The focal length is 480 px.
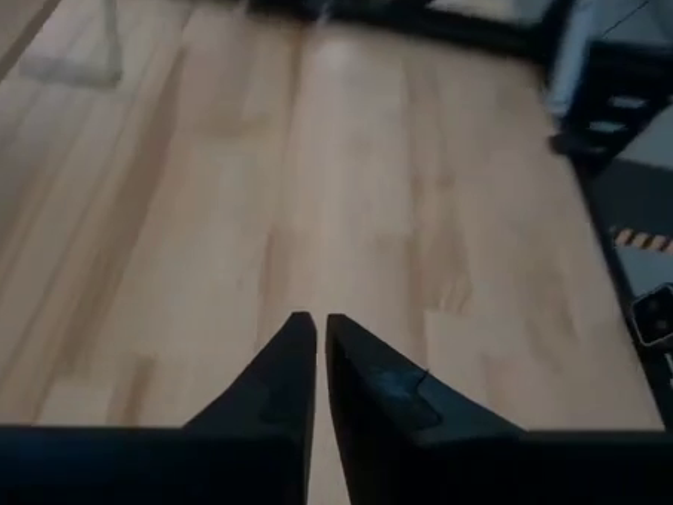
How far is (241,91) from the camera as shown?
21.30 inches

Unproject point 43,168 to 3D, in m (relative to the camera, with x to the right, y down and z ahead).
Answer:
(-0.268, -0.077, 0.414)

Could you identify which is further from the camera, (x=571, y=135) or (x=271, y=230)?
(x=571, y=135)

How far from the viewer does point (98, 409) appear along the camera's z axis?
310mm

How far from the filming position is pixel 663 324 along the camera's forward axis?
43.7 centimetres

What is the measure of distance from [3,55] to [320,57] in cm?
40.7

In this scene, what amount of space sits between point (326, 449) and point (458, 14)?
0.646 meters

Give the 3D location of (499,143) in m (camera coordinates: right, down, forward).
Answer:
(0.192, -0.130, 0.595)

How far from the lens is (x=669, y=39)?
2.623 feet

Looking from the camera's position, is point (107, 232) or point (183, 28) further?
point (183, 28)

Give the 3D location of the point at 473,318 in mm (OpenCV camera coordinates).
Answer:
(118, 58, 434)

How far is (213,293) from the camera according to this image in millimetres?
383

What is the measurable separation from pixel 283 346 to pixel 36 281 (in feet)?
1.139

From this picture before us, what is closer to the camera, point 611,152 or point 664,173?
point 611,152

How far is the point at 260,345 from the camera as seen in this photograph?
1.207ft

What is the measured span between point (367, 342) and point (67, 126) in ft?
1.550

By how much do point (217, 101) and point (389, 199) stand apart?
8.58 inches

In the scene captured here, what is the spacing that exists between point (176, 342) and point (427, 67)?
50.1 cm

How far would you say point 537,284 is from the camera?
0.475m

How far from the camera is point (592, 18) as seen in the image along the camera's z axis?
649mm

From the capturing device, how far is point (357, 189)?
0.493 metres

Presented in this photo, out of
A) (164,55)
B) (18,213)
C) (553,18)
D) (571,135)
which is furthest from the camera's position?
(553,18)

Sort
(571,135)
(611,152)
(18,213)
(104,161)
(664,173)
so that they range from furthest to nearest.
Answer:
(664,173) > (611,152) > (571,135) > (104,161) > (18,213)
